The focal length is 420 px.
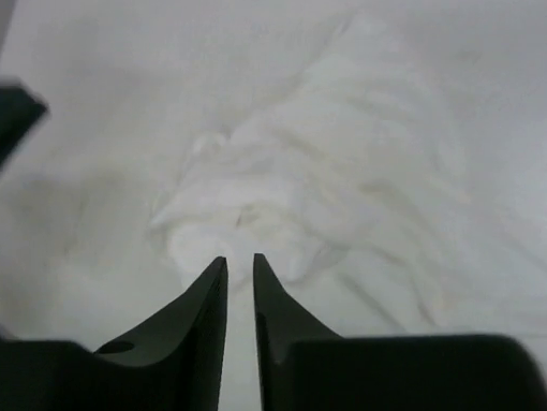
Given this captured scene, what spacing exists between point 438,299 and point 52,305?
0.368m

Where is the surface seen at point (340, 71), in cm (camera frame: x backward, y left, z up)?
(-29.8, -4.7, 9.4)

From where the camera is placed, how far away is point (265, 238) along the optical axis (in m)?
0.307

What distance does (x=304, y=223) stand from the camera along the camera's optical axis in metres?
0.293

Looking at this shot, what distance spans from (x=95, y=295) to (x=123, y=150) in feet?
0.459

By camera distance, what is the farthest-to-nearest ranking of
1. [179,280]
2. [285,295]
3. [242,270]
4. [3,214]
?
[3,214] → [179,280] → [242,270] → [285,295]

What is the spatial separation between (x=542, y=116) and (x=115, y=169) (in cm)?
34.4

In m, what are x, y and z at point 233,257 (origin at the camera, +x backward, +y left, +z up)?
(-0.318, 0.031, -0.039)

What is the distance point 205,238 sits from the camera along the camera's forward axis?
33.4 centimetres

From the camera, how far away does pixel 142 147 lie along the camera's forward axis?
0.388 m

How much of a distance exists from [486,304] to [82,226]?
0.359 metres

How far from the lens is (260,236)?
310mm

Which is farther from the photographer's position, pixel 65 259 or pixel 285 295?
pixel 65 259

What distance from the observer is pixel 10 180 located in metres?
0.499

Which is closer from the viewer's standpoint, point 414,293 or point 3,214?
point 414,293

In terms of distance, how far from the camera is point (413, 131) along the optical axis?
0.267 m

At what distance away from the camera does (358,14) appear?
298mm

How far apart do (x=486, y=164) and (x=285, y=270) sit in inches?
5.55

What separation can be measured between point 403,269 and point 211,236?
0.486 ft

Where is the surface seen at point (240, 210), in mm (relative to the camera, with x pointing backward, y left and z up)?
(-322, 25, -4)

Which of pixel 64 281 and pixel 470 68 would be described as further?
pixel 64 281

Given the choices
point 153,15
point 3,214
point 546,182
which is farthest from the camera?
point 3,214

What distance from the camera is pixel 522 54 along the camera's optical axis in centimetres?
24.3
